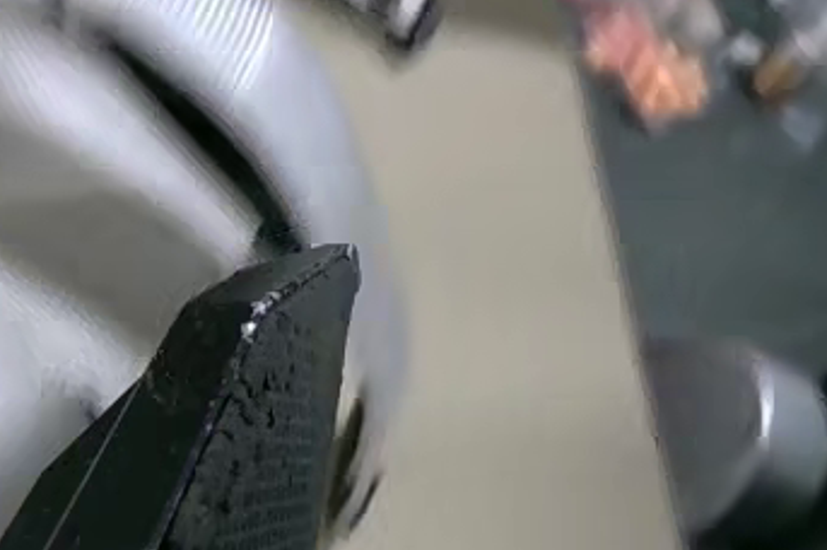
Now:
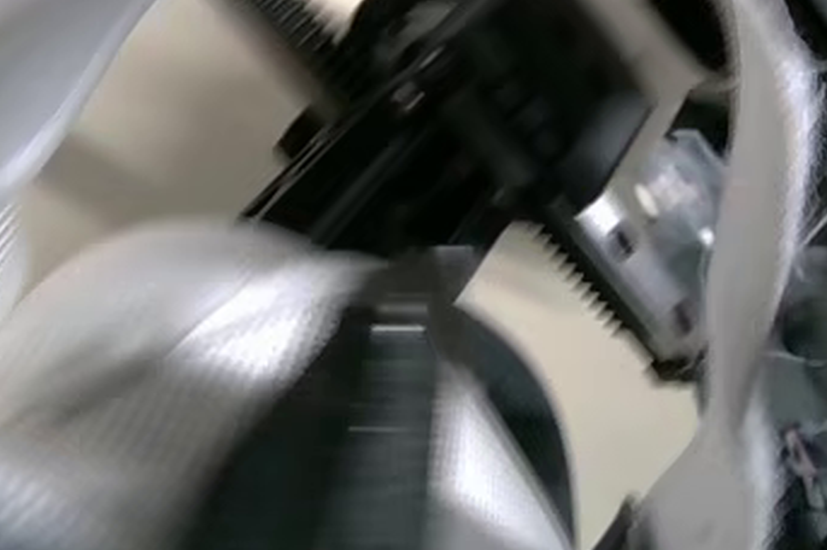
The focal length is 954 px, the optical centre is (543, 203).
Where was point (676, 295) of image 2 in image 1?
out of view
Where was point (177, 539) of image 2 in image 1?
on the gripper
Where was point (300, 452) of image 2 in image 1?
on the gripper
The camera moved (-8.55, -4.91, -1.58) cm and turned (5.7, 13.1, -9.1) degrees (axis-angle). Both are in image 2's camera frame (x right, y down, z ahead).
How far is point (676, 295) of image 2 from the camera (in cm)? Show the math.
Same point in image 1: out of view, so can't triangulate
Estimated depth ≈ 17.5 cm
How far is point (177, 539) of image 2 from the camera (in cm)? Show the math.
Same point in image 1: it moves with the camera, so can't triangulate
Estimated depth ≈ 6.0 cm
